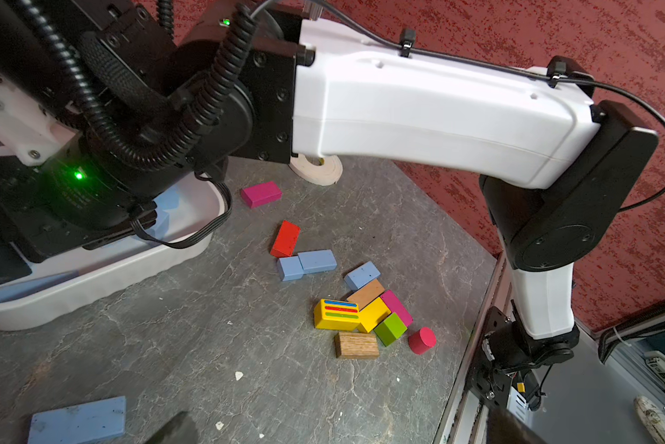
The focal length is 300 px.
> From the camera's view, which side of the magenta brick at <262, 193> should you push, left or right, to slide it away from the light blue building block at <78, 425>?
Left
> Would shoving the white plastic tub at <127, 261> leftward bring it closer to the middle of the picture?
No
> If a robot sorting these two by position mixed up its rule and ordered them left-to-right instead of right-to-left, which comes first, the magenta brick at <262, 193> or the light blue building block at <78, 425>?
The light blue building block
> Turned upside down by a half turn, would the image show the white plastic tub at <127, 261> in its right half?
Yes
